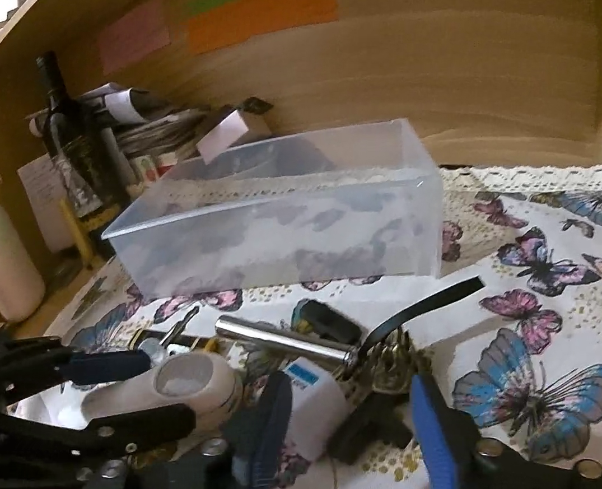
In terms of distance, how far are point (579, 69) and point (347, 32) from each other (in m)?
0.28

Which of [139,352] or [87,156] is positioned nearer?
[139,352]

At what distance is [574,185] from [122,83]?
2.099 feet

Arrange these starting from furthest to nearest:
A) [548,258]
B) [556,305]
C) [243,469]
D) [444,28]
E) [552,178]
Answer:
1. [444,28]
2. [552,178]
3. [548,258]
4. [556,305]
5. [243,469]

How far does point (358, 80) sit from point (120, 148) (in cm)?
30.4

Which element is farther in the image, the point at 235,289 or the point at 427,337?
the point at 235,289

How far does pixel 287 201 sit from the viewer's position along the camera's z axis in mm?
218

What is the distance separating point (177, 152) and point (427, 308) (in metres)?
0.35

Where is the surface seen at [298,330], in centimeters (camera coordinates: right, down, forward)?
(-0.2, 5.5, 21.7)

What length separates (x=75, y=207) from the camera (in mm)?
365

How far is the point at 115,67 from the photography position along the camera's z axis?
456 mm

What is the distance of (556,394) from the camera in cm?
12.3

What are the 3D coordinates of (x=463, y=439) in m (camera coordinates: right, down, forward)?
(0.040, 0.049, 0.070)

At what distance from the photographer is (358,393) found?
166 millimetres

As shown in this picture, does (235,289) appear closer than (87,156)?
Yes

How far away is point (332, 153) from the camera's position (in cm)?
35.7

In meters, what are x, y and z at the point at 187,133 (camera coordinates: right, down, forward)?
(-0.144, -0.141, 0.404)

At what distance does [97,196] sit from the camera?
0.37m

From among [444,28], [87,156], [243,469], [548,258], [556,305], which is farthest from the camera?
[87,156]

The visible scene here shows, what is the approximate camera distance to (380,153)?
35.0 centimetres

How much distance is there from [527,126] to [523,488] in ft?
1.41

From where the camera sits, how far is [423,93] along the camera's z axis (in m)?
0.38

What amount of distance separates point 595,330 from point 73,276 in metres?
0.57
